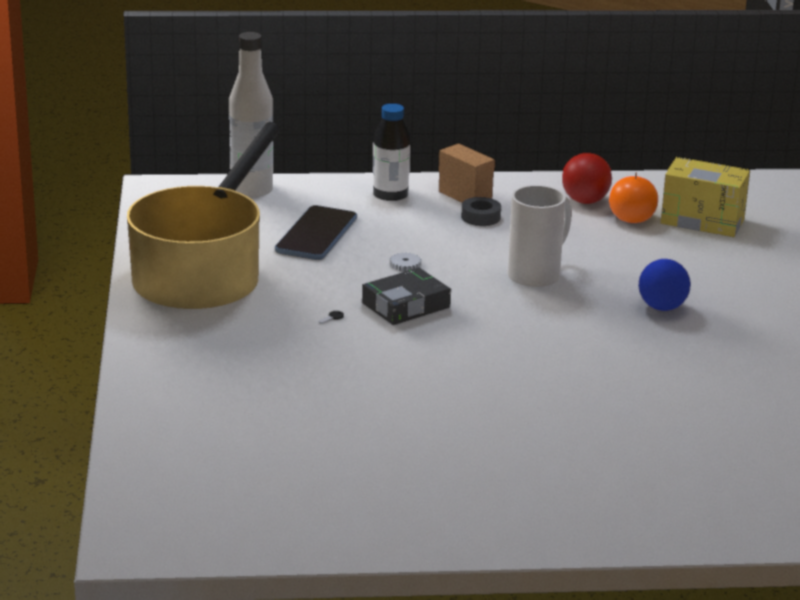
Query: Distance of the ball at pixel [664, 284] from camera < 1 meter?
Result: No.
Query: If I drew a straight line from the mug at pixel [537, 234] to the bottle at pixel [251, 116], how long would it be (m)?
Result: The distance of the mug at pixel [537, 234] from the bottle at pixel [251, 116] is about 0.46 meters.
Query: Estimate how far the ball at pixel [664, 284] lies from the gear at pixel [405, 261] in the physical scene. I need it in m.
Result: The real-world distance between the gear at pixel [405, 261] and the ball at pixel [664, 284] is approximately 0.35 meters.
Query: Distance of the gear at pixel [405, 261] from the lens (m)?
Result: The gear at pixel [405, 261] has a depth from the camera of 2.59 meters.
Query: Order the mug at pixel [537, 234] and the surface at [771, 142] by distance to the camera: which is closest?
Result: Of the mug at pixel [537, 234] and the surface at [771, 142], nearest the camera position is the mug at pixel [537, 234].
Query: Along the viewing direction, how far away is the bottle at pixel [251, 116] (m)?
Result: The bottle at pixel [251, 116] has a depth from the camera of 2.71 meters.
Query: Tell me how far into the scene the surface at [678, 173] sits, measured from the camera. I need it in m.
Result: The surface at [678, 173] has a depth from the camera of 2.69 meters.
